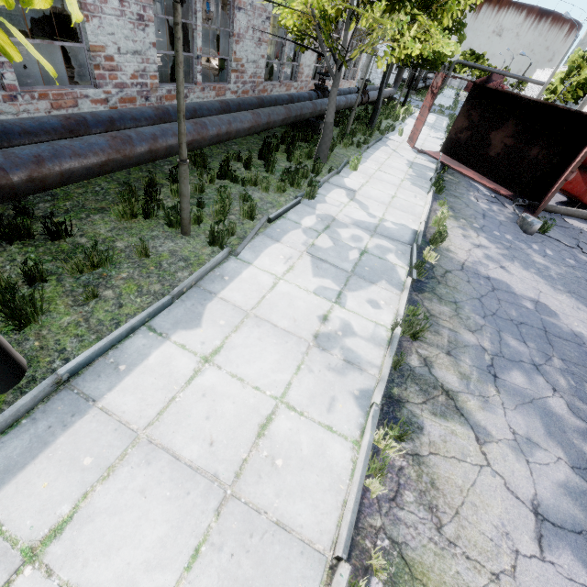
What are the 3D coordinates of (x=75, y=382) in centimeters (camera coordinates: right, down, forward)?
(-228, 93, 307)

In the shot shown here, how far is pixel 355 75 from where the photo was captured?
24.6 m

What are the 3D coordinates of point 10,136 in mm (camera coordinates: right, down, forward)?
(-4154, -2309, 4309)

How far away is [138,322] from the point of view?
3.65 m

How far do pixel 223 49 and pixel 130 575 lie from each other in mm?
29024

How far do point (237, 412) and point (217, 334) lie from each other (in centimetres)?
111

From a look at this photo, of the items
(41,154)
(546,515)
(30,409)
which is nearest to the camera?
(30,409)

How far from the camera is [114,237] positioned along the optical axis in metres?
4.93

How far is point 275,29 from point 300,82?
53.0 feet

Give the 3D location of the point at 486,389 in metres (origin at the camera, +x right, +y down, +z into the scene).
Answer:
(2.73, 1.36, 4.15)

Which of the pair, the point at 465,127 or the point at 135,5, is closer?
the point at 135,5

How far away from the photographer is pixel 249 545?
2.40m

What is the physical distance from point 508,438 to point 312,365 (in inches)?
101

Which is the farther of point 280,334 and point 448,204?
point 448,204

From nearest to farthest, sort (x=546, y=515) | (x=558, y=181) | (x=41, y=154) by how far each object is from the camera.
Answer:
(x=546, y=515) < (x=41, y=154) < (x=558, y=181)

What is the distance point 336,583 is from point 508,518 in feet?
6.50

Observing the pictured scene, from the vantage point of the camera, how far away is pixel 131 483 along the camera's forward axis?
8.32ft

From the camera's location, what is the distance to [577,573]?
2.73 m

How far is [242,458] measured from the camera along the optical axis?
2836 millimetres

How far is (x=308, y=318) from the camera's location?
4.46 meters

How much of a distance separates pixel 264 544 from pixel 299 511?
381 millimetres

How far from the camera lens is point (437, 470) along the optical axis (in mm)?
3170

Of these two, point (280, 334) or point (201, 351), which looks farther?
point (280, 334)
